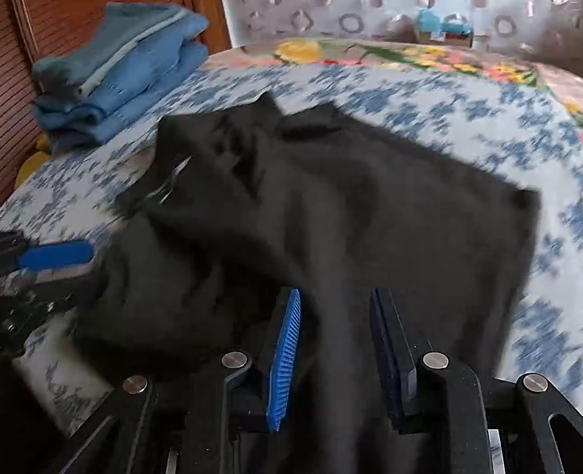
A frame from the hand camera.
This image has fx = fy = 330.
Give me the range from the camera to the surface at 256,170. Measure in meters. No need to be exact.
About 0.24 m
Let me know whether the surface at 308,136 is farther from the camera than 0.1 m.
Yes
camera to the surface at 211,275 distance pls
Measure in meters. No need to be exact.
About 0.20 m
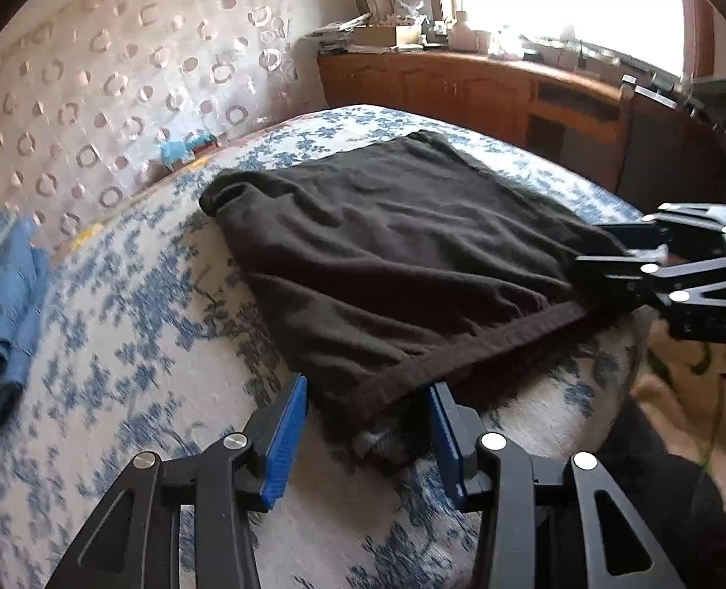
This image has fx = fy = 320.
Give me the range from the camera to the surface at 463,135. Measure in meters. No need to be exact.
About 0.30 m
Let me know whether the surface at 511,161 is farther from the camera than 0.1 m.
Yes
camera to the surface at 532,66 distance pls
Measure in meters. No need to be exact.
About 0.87 m
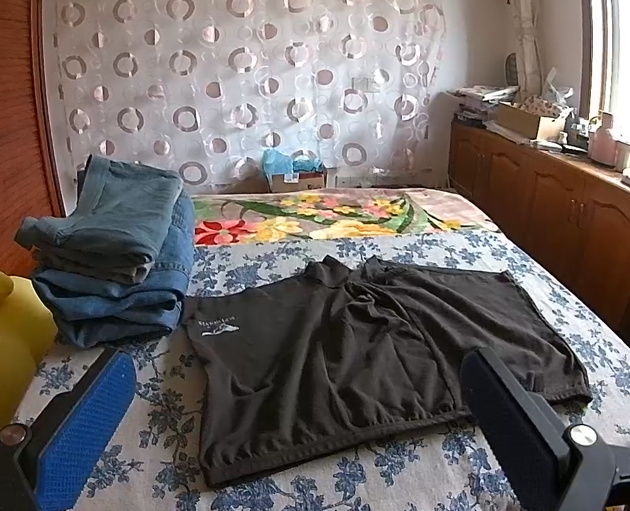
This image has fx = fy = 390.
Give me the range from the camera to the surface at 206,87. Measure in meters. No need to be exact.
About 1.82 m
Let me know whether the surface at 458,283 is farther from the camera than 0.22 m.
Yes
camera to the surface at 398,416 distance pls
Measure in meters. No need to be exact.
About 0.29 m
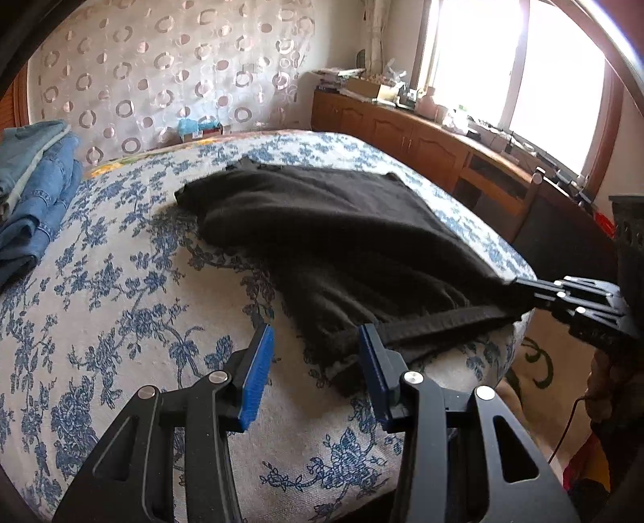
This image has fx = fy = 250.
Give me the range from the camera to the surface at 388,138. Measure in meters. No need to be exact.
About 1.32 m
Let me know whether the surface at 149,366 is farther from the camera than 0.08 m.
Yes
camera to the surface at 177,454 distance pls
Measure in meters. No need to be exact.
About 0.08 m
